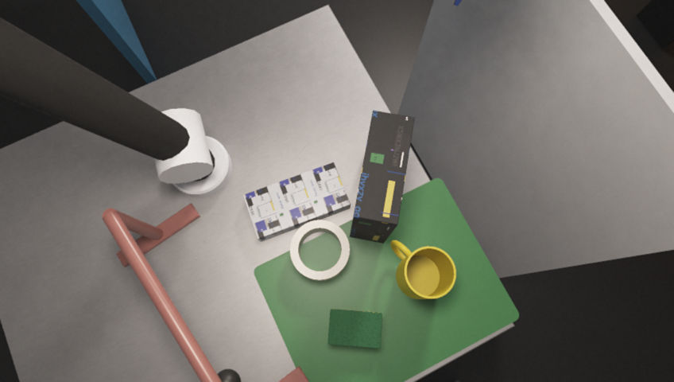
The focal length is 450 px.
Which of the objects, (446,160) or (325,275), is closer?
(325,275)

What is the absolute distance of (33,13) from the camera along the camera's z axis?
79.91 inches

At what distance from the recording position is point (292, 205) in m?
0.81

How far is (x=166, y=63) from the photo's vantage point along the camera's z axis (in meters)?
1.97

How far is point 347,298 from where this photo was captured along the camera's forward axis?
80.5 cm

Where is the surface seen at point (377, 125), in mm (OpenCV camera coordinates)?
(60, -98, 671)

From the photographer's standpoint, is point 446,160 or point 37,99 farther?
point 446,160

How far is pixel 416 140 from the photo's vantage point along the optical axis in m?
1.81

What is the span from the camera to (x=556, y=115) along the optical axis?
924 mm

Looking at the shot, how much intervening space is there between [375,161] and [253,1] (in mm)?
1669

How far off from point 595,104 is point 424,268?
427 millimetres

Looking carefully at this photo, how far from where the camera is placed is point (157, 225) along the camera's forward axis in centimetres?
82.6

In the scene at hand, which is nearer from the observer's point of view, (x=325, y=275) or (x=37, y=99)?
(x=37, y=99)

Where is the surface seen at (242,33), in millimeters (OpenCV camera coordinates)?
(-422, -706, 2005)

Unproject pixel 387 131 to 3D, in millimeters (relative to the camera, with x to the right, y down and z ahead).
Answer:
(75, -88, 669)

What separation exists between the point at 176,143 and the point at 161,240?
9.06 inches

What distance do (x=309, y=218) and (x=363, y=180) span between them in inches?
7.34

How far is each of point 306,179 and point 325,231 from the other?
10.3 cm

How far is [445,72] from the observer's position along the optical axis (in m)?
1.30

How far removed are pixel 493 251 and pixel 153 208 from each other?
3.870 feet

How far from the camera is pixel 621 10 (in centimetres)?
203.3

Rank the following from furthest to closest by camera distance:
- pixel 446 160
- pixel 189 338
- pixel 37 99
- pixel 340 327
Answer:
1. pixel 446 160
2. pixel 340 327
3. pixel 189 338
4. pixel 37 99

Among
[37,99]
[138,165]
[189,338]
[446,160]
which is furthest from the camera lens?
[446,160]
